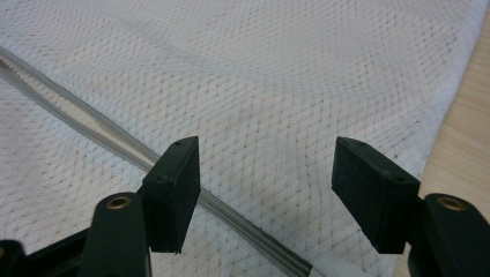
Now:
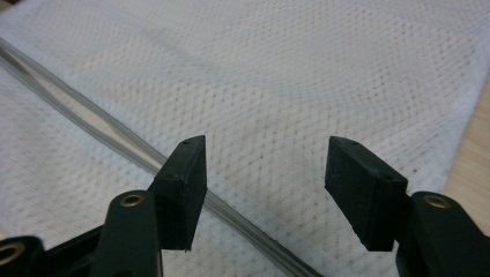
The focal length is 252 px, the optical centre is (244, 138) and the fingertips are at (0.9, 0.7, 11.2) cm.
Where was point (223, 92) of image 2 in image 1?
[207, 83]
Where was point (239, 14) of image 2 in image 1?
[225, 6]
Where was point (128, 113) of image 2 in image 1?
[112, 106]
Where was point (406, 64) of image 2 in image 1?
[390, 52]
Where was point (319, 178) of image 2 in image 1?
[302, 166]
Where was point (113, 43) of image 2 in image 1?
[97, 36]
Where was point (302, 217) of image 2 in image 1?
[285, 204]
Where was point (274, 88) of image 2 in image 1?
[259, 78]
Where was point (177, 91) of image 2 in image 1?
[161, 83]
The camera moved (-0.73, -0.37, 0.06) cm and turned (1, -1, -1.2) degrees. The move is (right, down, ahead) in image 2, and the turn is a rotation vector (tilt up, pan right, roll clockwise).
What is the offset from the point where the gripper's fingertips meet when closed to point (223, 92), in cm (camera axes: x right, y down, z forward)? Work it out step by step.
Match in image 1: (207, 83)
Lens distortion: small
Without the rotation = (207, 83) rotated by (-1, 1, 1.2) degrees = (213, 87)
Shift in x = 213 − 223 = -10 px
Pixels from centre = 213 − 244 = -31 px
Depth = (focal length × move right − pixels from centre × move ahead) / shift = (252 × (-0.73) − (-31) × 0.06) / (-10) = (-183.96 − (-1.86)) / (-10) = -182.1 / (-10) = 18.2 cm
Right of the camera = (x − centre x) × depth / focal length = (223 − 244) × 18.2 / 252 = -1.5 cm
Down from the camera = (y − centre y) × depth / focal length = (92 − 138) × 18.2 / 252 = -3.3 cm
From the fingertips = (right, down, depth) − fingertips = (-1.5, -3.3, 18.2) − (0.9, 0.7, 11.2) = (-2.4, -4.0, 7.0) cm
Between the fingers? no
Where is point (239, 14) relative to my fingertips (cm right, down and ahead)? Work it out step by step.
Match in image 1: (225, 6)
Lens distortion: small
Without the rotation = (225, 6) rotated by (-1, 1, 1.2) degrees = (232, 11)
Shift in x = 232 − 239 = -7 px, too small to triangulate
Depth ≈ 24.3 cm
Right of the camera = (x − centre x) × depth / focal length = (239 − 244) × 24.3 / 252 = -0.5 cm
Down from the camera = (y − centre y) × depth / focal length = (14 − 138) × 24.3 / 252 = -12.0 cm
From the fingertips = (right, down, depth) − fingertips = (-0.5, -12.0, 24.3) − (0.9, 0.7, 11.2) = (-1.4, -12.7, 13.1) cm
Between the fingers? no
